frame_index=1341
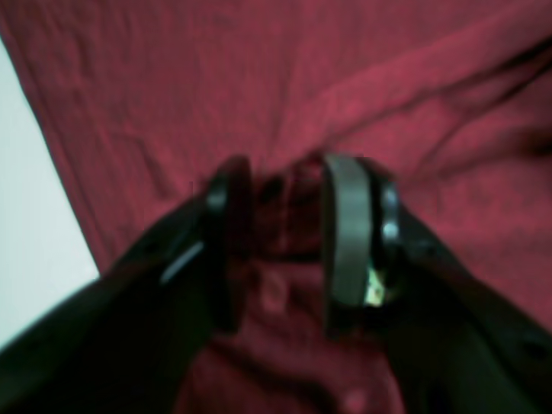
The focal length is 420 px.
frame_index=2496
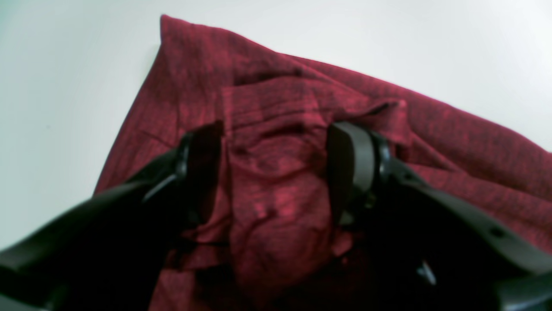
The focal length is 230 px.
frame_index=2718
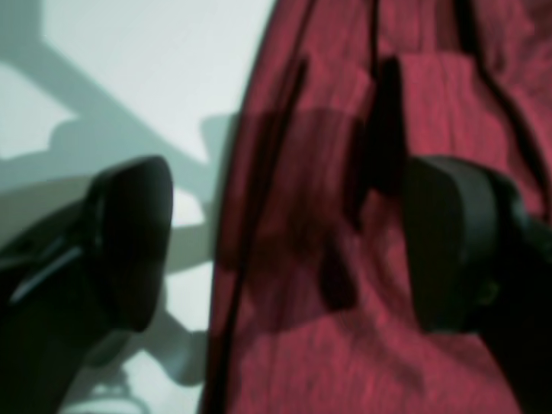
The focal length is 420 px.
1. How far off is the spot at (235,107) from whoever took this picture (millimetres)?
135 millimeters
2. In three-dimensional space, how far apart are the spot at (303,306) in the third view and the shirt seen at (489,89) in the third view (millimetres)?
108 millimeters
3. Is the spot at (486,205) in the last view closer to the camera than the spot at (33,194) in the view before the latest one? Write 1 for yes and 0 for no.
1
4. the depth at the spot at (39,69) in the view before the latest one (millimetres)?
140 millimeters
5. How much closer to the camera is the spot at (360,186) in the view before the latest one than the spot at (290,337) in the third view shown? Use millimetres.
71 millimeters
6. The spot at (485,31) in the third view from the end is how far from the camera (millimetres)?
180 millimeters
